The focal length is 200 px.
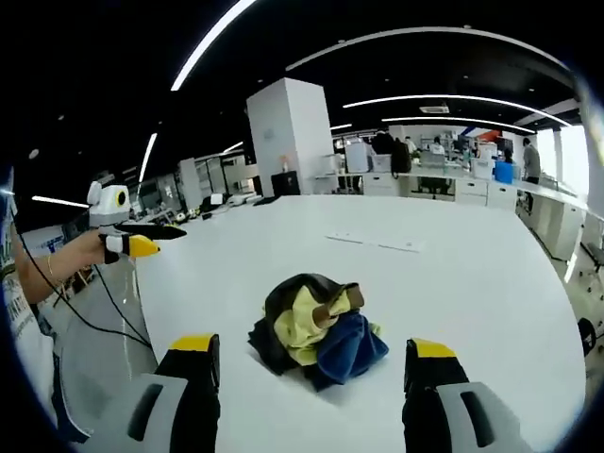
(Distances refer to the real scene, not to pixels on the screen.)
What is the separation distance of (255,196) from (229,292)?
1.27 metres

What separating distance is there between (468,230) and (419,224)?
0.18 meters

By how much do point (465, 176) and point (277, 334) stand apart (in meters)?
2.47

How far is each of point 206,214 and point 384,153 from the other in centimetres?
213.6

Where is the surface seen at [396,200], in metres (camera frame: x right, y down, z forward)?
(0.444, -0.222, 0.928)

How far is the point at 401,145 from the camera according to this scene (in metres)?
1.99

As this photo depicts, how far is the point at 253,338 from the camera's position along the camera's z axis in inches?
11.13

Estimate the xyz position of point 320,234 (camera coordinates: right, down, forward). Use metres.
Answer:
(0.038, -0.033, 0.667)

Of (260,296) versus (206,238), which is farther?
(206,238)

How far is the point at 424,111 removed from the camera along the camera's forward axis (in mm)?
4243

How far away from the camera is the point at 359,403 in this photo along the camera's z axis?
6.59 inches

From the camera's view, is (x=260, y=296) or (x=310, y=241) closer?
(x=260, y=296)

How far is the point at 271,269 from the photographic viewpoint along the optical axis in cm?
50.0

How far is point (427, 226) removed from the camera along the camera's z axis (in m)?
0.58

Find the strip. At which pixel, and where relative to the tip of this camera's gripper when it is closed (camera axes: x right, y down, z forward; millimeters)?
(368,242), offset (158, -62, 427)

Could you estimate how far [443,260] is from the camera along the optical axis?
0.40 metres

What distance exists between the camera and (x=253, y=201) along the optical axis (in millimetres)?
1519
